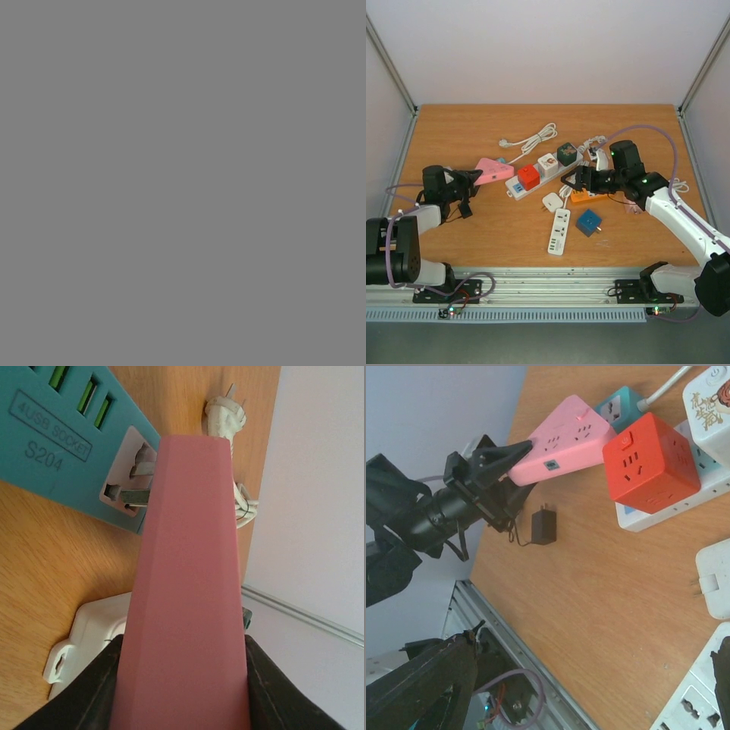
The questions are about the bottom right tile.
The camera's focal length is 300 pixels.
Input: Which side of the fingers is the small black charger at (543, 527) on, and how far over? Round it.
Output: 0.08 m to the left.
Input: what's the forward distance to the red cube at (653, 466) from the fingertips along the gripper's pointing direction
Round it.
Output: Approximately 0.17 m.
Input: How far does the hand need to go straight ahead to be even with the white power strip at (709, 700)? Round it.
Output: Approximately 0.09 m.
Input: Up or down from the gripper's aim in the wrist cam: how far to the red cube at (653, 466)? Round it.
Output: 0.03 m up.
Input: is the red cube at (653, 466) left of the jaws
Output: No.
Input: How far in front of the tool tip does the small black charger at (543, 527) sit along the gripper's axis, ignoring sideways offset? Round it.
Output: Approximately 0.35 m.
Input: Which horizontal and vertical shift centers the end effector on the white power strip at (709, 700)? Round it.
Output: 0.09 m to the right / 0.14 m down.
